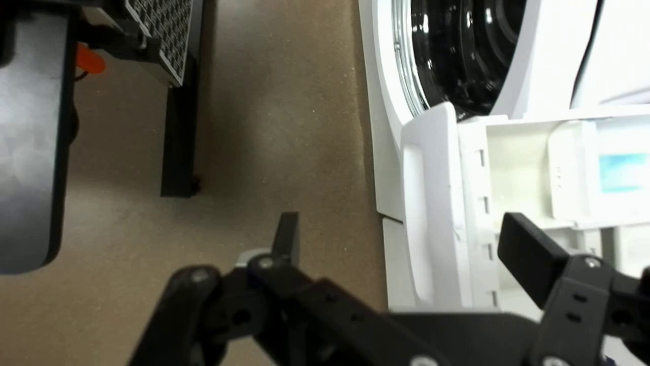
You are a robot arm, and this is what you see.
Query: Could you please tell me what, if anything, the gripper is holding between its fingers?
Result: nothing
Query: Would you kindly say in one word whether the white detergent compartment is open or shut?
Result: Open
Query: The dark porthole door at pixel (457, 61) and the white drawer at pixel (447, 214): distance?
Result: 46.0 cm
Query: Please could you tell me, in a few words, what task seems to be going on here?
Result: operating a washing machine's drawer
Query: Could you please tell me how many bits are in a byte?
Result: eight bits
Query: how far between pixel (94, 274) and the brown floor at pixel (285, 131)
Result: 58.7 cm
Query: how far away is the dark porthole door at pixel (457, 61) from the camera in this shot
Result: 58.9 cm
Query: Check which of the brown floor at pixel (285, 131) and the white drawer at pixel (447, 214) is farther from the camera.
Result: the brown floor
